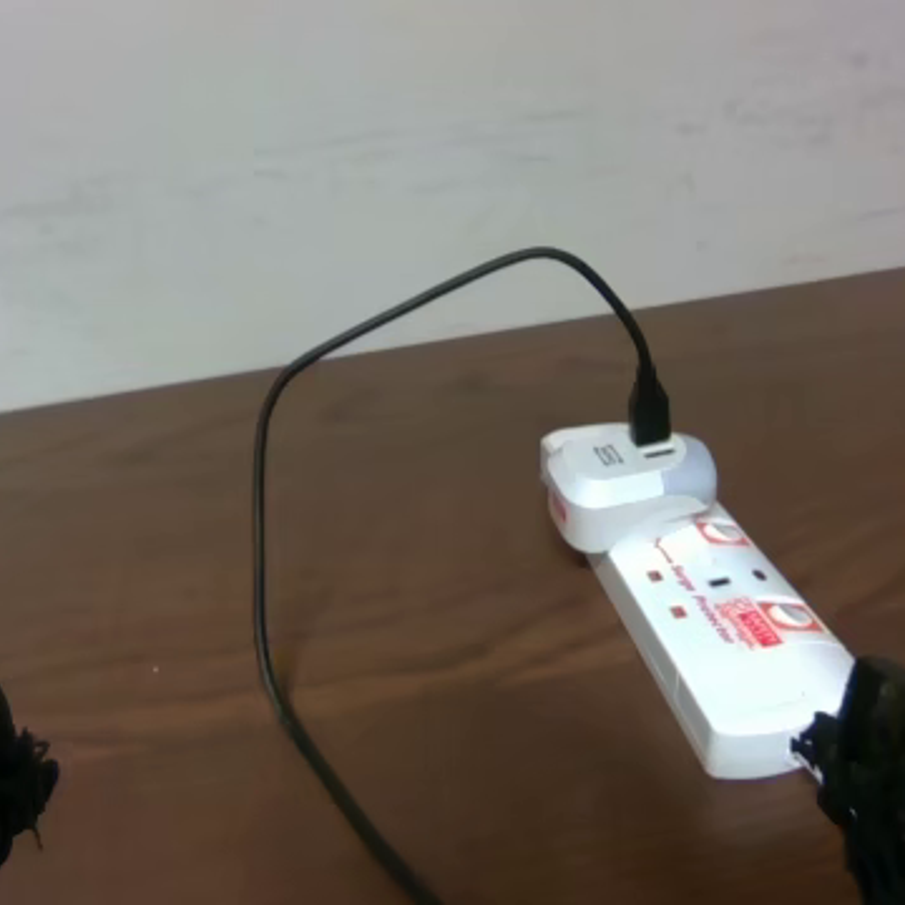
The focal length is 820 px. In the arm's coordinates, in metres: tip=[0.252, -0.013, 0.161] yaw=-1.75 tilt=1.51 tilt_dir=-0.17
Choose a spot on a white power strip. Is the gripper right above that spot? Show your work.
White power strip: pixel (747, 657)
Where the gripper would land: below the picture
Error right in the picture ≈ 0.101 m
Error up in the picture ≈ 0.154 m
Picture right, in the arm's axes = (cos(yaw), sin(yaw)) = (cos(-1.75), sin(-1.75)) = (-0.178, -0.984)
Picture up, in the arm's axes = (-sin(yaw), cos(yaw)) = (0.984, -0.178)
Move = error right × picture right + error up × picture up = 0.101 × (-0.178, -0.984) + 0.154 × (0.984, -0.178) = (0.134, -0.127) m
Target = tip + move = (0.252, -0.013) + (0.134, -0.127) = (0.386, -0.140) m
Distance to move = √(0.134² + (-0.127)²) = 0.185 m
Lined up (within 0.02 m)? 0.185 ≥ 0.02, so no
